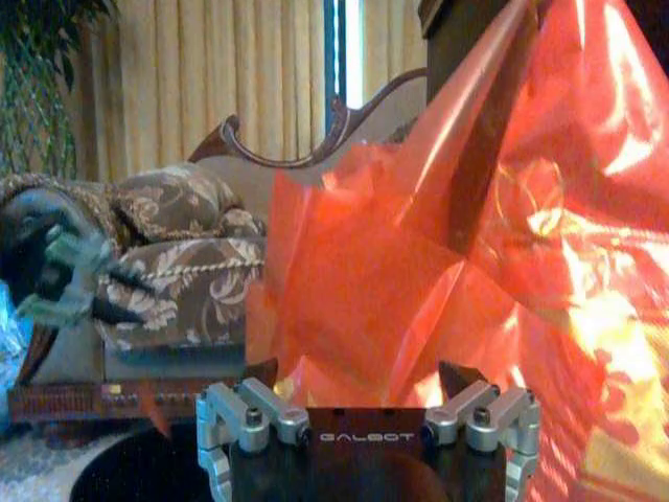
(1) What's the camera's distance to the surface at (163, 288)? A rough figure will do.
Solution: Around 3 feet
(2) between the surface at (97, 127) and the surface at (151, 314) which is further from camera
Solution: The surface at (97, 127)
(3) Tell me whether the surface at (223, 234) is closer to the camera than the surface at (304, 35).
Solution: Yes
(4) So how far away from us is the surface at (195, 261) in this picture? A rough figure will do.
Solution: Around 3 feet
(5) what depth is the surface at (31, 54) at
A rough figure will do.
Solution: Around 6 feet
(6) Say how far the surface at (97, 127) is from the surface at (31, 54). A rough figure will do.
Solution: Around 2 feet
